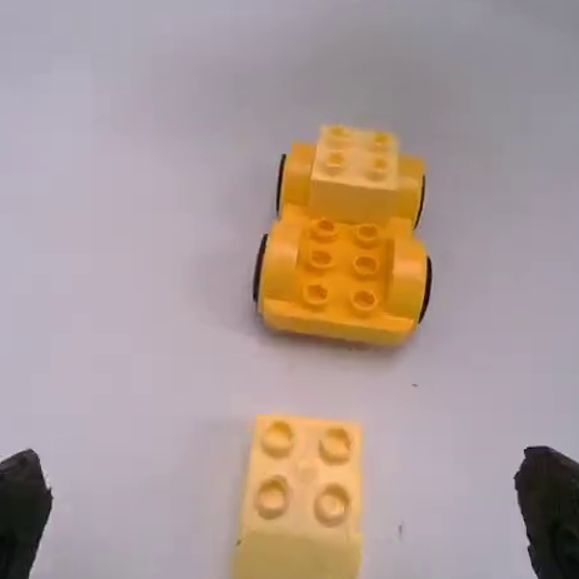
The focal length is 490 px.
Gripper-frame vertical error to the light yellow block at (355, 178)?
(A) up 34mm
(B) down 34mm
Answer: A
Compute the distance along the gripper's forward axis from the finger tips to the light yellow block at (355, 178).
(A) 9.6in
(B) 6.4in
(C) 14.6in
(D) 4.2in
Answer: D
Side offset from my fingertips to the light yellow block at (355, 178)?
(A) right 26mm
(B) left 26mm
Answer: A
